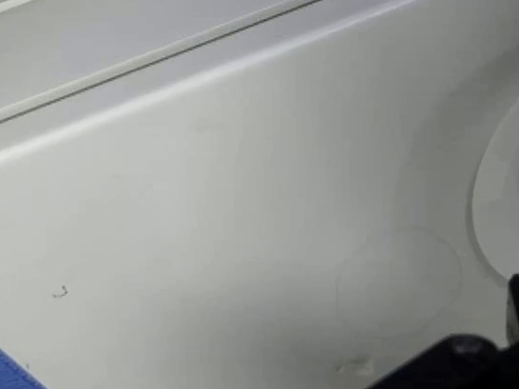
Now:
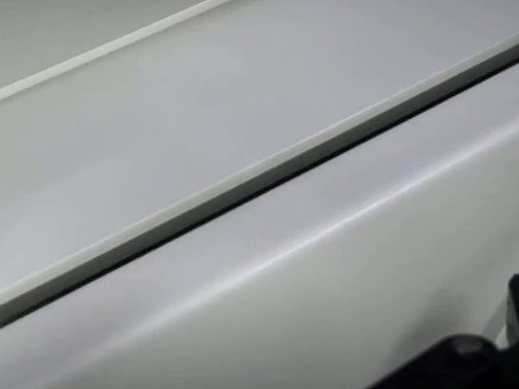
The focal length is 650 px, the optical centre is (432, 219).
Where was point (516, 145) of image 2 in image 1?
out of view
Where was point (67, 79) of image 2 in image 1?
out of view
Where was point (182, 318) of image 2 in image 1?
[258, 65]
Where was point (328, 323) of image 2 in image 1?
[363, 97]
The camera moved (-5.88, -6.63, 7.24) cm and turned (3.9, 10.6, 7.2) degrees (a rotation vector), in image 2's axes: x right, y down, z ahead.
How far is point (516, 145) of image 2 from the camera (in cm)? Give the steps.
In image 1: out of view, so can't triangulate
Depth ~ 23.2 cm
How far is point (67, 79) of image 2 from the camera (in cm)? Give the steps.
In image 1: out of view, so can't triangulate
Depth ~ 37.2 cm
